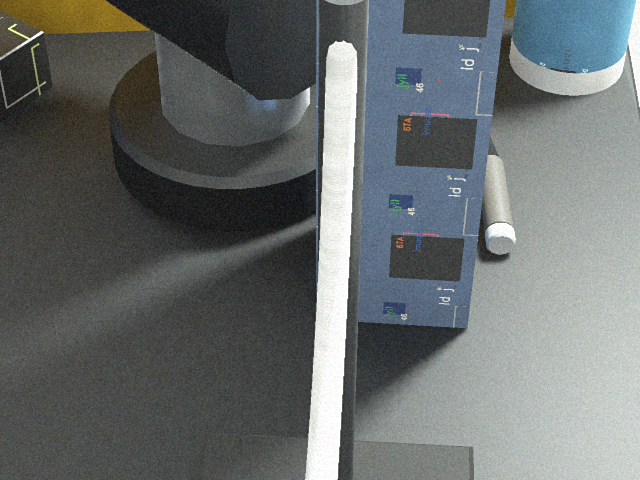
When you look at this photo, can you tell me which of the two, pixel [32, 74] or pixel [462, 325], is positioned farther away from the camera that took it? pixel [32, 74]
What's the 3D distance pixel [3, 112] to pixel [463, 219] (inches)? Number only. 11.0
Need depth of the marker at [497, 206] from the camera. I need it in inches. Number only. 25.6
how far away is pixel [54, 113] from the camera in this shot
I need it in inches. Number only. 28.5
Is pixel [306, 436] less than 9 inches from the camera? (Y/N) N
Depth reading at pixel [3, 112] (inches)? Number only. 28.2
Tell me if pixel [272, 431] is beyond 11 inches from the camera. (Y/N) Y
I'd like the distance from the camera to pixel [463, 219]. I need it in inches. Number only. 22.3
